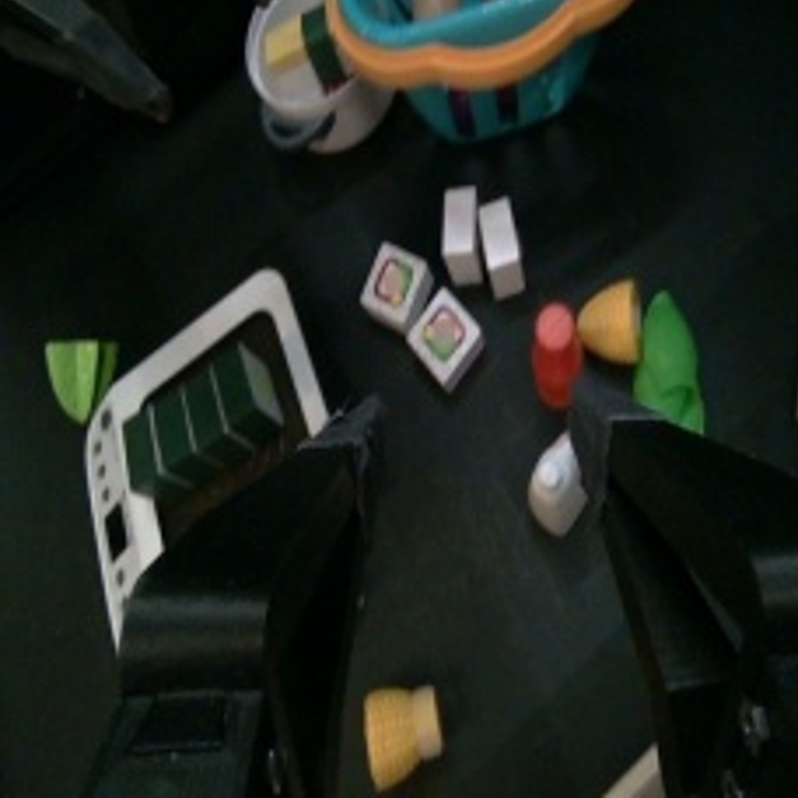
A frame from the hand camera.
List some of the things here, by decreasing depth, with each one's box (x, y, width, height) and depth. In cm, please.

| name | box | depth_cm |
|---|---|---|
| green toy slice | [46, 340, 73, 84] | 43.2 |
| dark green block | [301, 7, 45, 84] | 41.1 |
| white toy block | [360, 242, 74, 94] | 39.2 |
| white toy block | [406, 287, 77, 105] | 37.2 |
| white toy block | [441, 186, 42, 101] | 37.2 |
| white toy block | [480, 196, 45, 105] | 36.0 |
| dark green block | [122, 410, 67, 90] | 35.0 |
| dark green block | [150, 388, 67, 98] | 34.5 |
| dark green block | [186, 368, 66, 101] | 34.4 |
| dark green block | [214, 343, 70, 105] | 34.3 |
| green toy slice | [634, 290, 70, 144] | 33.5 |
| red toy bottle | [532, 301, 52, 109] | 30.7 |
| white toy block | [528, 430, 60, 106] | 29.2 |

